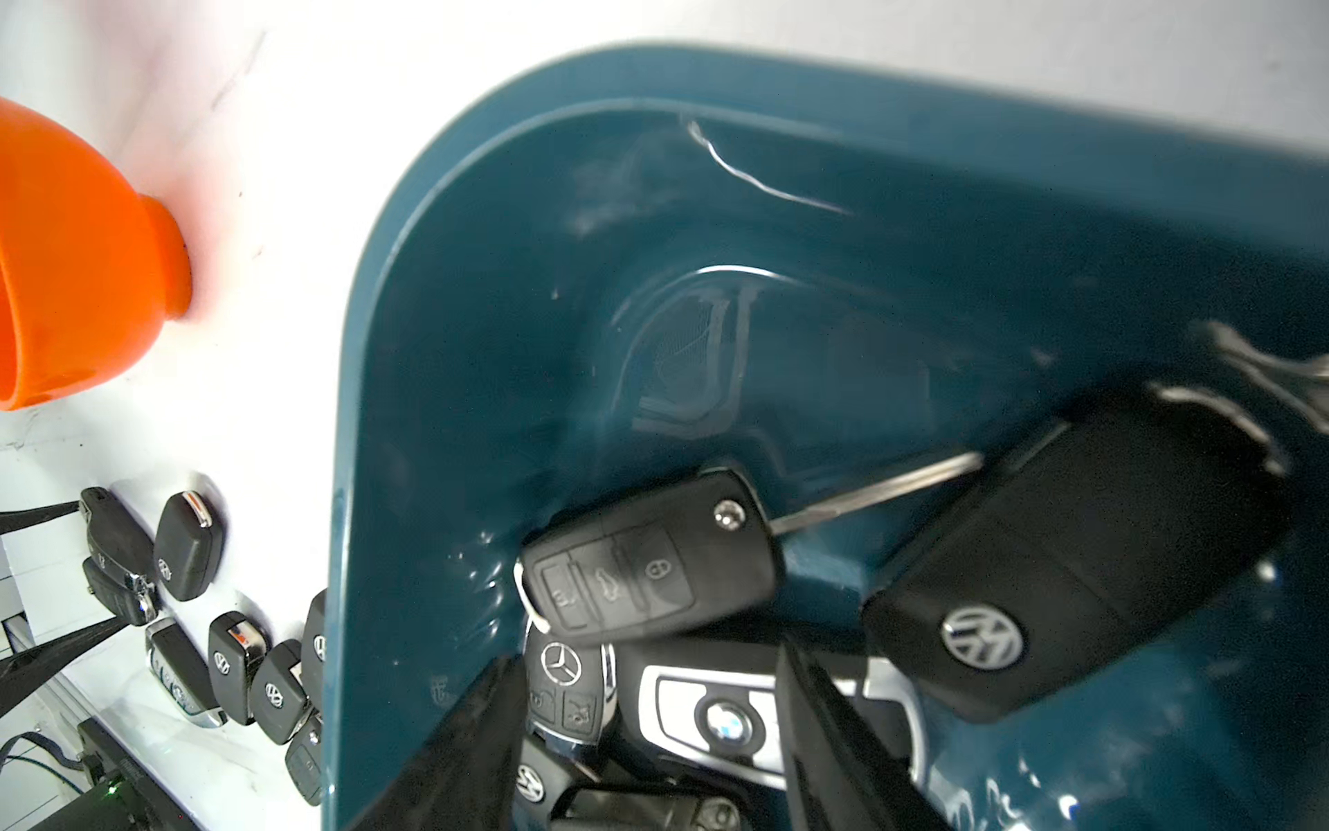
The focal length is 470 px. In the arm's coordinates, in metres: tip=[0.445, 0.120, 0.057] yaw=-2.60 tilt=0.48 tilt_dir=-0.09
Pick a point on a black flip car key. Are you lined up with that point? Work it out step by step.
Black flip car key: at (191, 532)
Going straight down, the gripper lands at: (679, 626)
Error right in the image ≈ -0.274 m
Error up in the image ≈ -0.033 m, ignoring height (the point only appears above the landing spot because of the viewpoint)
Image right, in the arm's axes = (cos(yaw), sin(yaw)) = (cos(-2.60), sin(-2.60)) = (-0.857, -0.516)
Image up, in the arm's axes = (-sin(yaw), cos(yaw)) = (0.516, -0.857)
Move = error right × image right + error up × image up = -0.274 × (-0.857, -0.516) + (-0.033) × (0.516, -0.857) = (0.218, 0.170) m
Target = tip + move = (0.445, 0.120) + (0.218, 0.170) = (0.663, 0.290) m
Distance to move = √(0.218² + 0.170²) = 0.276 m
Lined up (within 0.02 m)? 0.276 ≥ 0.02, so no
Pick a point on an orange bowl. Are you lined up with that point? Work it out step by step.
Orange bowl: at (94, 261)
Going straight down, the gripper lands at: (679, 626)
Error right in the image ≈ -0.221 m
Error up in the image ≈ 0.088 m
Image right, in the arm's axes = (cos(yaw), sin(yaw)) = (cos(-2.60), sin(-2.60)) = (-0.857, -0.516)
Image up, in the arm's axes = (-sin(yaw), cos(yaw)) = (0.516, -0.857)
Move = error right × image right + error up × image up = -0.221 × (-0.857, -0.516) + 0.088 × (0.516, -0.857) = (0.235, 0.039) m
Target = tip + move = (0.445, 0.120) + (0.235, 0.039) = (0.680, 0.159) m
Distance to move = √(0.235² + 0.039²) = 0.238 m
Lined up (within 0.02 m)? 0.238 ≥ 0.02, so no
